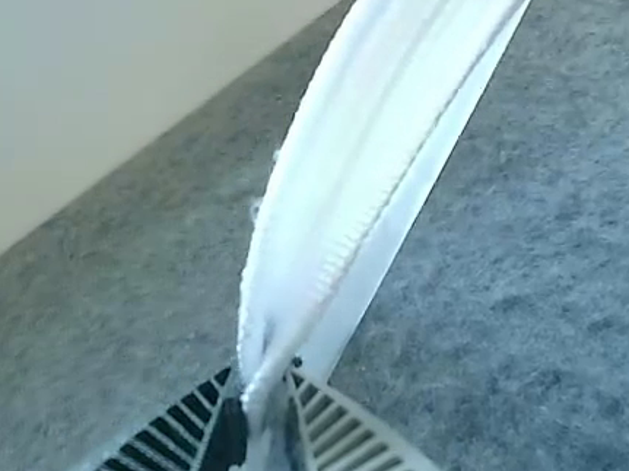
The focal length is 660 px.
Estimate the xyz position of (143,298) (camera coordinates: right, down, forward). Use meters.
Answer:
(-0.099, 0.036, 0.378)

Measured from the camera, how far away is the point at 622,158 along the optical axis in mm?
315

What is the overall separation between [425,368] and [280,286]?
0.562ft

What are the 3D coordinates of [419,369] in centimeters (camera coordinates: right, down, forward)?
(4.4, 5.7, 28.0)

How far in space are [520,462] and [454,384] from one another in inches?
1.62

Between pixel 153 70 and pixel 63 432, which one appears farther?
pixel 153 70

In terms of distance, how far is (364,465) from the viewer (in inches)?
3.85

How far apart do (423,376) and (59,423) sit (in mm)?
196

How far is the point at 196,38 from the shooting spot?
0.50 meters

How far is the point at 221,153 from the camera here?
1.459 ft

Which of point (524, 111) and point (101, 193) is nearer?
point (524, 111)

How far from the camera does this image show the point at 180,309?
14.12 inches

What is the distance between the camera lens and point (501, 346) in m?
0.27

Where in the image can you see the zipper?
[388, 145]

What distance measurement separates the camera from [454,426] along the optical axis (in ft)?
0.84

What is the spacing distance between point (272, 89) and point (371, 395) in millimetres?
265

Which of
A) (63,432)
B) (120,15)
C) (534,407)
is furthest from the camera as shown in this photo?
(120,15)

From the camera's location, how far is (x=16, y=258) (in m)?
0.46
